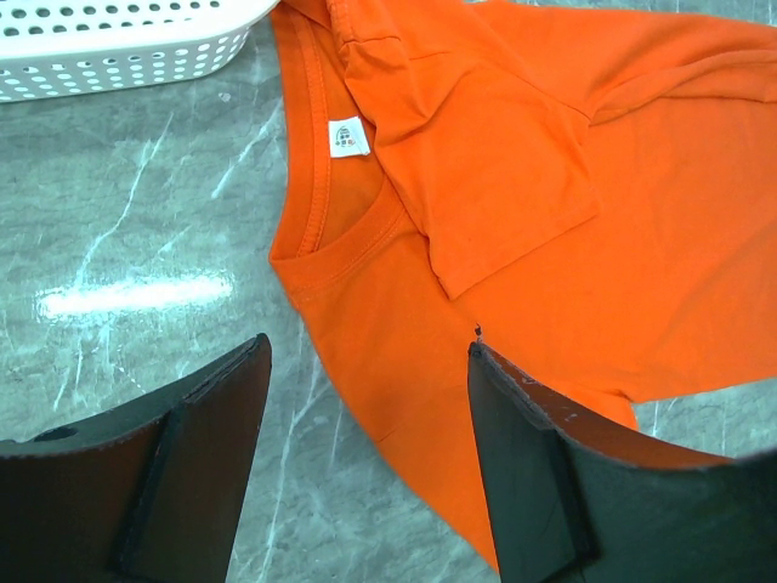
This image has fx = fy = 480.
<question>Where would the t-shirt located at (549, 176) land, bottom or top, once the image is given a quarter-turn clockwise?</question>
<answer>Bottom.</answer>
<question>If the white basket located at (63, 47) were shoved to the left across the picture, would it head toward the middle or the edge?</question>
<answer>The edge.</answer>
